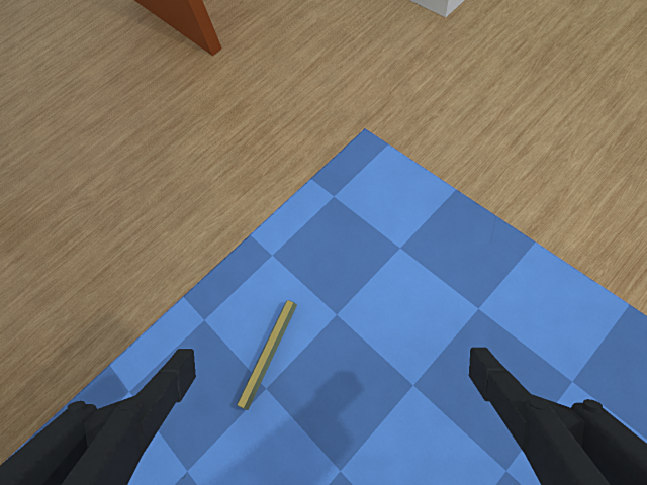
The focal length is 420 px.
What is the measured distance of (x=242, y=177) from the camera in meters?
1.214

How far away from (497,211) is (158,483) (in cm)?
103.3

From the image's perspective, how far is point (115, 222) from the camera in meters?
1.201

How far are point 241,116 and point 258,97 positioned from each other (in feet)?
0.293

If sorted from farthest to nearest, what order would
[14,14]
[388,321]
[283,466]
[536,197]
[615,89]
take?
[14,14] > [615,89] > [536,197] > [388,321] > [283,466]

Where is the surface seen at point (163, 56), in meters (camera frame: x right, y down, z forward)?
(-0.568, -0.662, 1.478)

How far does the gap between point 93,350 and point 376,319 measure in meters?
1.046

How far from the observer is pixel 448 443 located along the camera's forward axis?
0.197 meters

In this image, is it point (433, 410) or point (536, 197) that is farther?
point (536, 197)

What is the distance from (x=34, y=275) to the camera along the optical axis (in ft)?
3.807

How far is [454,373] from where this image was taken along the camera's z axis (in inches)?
8.26

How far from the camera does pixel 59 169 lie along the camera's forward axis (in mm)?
1314

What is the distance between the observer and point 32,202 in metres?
1.270

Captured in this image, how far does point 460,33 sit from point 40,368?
5.080 feet

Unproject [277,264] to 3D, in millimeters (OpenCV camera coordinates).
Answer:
(-27, 13, 247)

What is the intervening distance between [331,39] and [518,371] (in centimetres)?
141.8

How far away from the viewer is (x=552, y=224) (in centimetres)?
103.7

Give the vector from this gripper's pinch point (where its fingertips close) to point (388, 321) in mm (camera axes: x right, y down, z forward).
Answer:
(32, -3, 65)

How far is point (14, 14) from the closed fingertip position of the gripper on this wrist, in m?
2.210

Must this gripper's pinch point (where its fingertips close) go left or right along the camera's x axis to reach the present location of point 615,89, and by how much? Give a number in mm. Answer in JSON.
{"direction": "right", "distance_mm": 826}

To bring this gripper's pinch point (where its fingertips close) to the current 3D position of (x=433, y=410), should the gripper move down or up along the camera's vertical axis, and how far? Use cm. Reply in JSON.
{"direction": "down", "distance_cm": 3.6}

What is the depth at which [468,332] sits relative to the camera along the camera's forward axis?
0.713ft

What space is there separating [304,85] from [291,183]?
0.370 m

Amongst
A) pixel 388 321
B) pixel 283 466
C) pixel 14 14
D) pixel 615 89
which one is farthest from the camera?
pixel 14 14

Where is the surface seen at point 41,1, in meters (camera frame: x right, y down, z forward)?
(-1.155, -0.989, 1.709)

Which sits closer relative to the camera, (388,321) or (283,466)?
(283,466)
